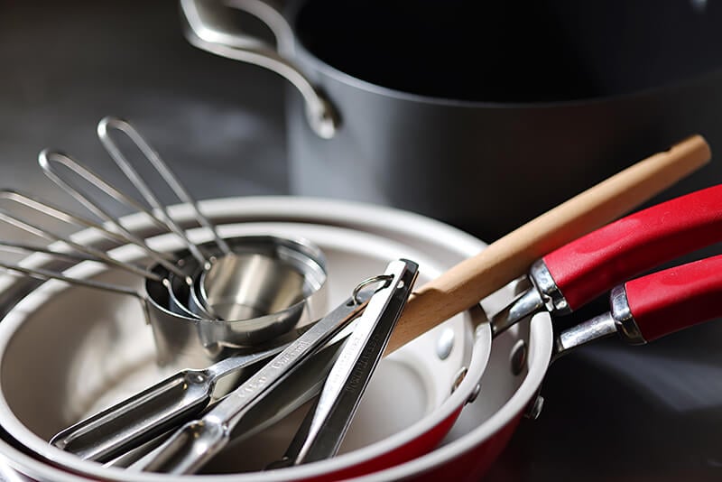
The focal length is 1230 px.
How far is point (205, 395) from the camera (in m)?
0.484
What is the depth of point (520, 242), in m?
0.523
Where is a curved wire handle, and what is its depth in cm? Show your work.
Location: (106, 189)
Opposite edges: (38, 156), (206, 259)
Size in the image = √((206 - 38)² + (259 - 156)²) = 197 px
True size ≈ 9.2 cm
Distance = focal length · true size / size in the image = 1230 · 9.2 / 197 = 57.4 cm
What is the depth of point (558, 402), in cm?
55.8
